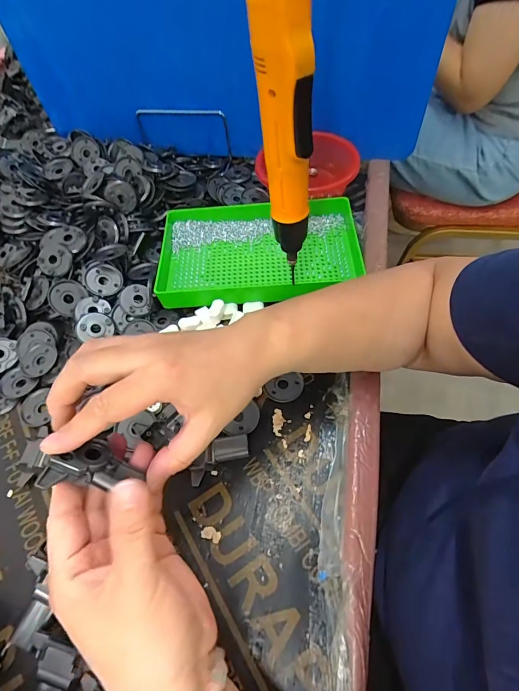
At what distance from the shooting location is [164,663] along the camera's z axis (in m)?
0.189

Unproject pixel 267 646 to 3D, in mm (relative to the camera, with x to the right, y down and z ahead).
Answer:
(6, 230, 280)

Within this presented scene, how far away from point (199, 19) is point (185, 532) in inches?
20.34

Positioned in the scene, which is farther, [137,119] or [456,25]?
[456,25]

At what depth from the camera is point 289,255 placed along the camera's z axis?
0.355m

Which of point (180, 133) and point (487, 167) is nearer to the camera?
point (180, 133)

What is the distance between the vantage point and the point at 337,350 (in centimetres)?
32.0

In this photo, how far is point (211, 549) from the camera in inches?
12.53

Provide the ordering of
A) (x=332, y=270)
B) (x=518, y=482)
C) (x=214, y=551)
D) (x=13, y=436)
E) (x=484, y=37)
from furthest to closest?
(x=484, y=37), (x=332, y=270), (x=13, y=436), (x=214, y=551), (x=518, y=482)

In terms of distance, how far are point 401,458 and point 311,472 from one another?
0.162 metres

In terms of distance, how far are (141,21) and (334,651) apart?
67.1 centimetres

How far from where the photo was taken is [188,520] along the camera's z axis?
0.332 m

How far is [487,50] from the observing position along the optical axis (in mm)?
658

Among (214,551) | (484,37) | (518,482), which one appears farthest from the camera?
(484,37)

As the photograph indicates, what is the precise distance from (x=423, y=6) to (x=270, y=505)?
476 millimetres

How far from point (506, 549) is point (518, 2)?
84.2cm

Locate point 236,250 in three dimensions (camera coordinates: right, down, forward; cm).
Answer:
(-3.0, -12.7, 48.9)

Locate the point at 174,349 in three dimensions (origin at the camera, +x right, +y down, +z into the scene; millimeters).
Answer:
(-56, 2, 242)

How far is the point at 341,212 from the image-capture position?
0.497 metres

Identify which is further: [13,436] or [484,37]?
[484,37]

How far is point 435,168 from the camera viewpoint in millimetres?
820

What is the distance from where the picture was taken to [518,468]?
0.726 ft

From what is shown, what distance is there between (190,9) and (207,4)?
0.036 m
